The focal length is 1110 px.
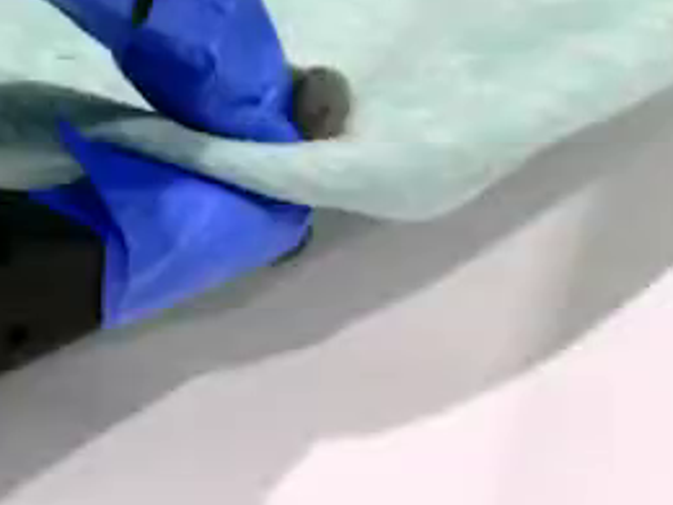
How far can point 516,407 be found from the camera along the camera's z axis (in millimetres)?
160

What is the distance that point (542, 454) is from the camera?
157 millimetres

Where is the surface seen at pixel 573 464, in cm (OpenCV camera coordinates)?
(3.3, 3.3, 15.5)

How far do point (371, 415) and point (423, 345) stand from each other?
0.014 meters

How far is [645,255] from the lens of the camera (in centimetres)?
16.5

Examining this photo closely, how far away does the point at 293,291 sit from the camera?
176 millimetres

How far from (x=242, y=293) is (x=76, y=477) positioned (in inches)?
1.50

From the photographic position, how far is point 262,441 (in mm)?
167

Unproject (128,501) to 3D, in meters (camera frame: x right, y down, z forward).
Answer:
(-0.030, 0.040, 0.168)

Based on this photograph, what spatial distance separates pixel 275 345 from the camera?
0.566 feet

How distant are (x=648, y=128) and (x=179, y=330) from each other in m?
0.082

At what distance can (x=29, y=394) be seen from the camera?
0.180 meters

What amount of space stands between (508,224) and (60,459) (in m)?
0.078

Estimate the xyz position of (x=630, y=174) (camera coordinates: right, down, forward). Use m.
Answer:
(0.046, -0.013, 0.170)

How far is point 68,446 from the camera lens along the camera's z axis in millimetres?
174

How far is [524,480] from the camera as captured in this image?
0.156 meters
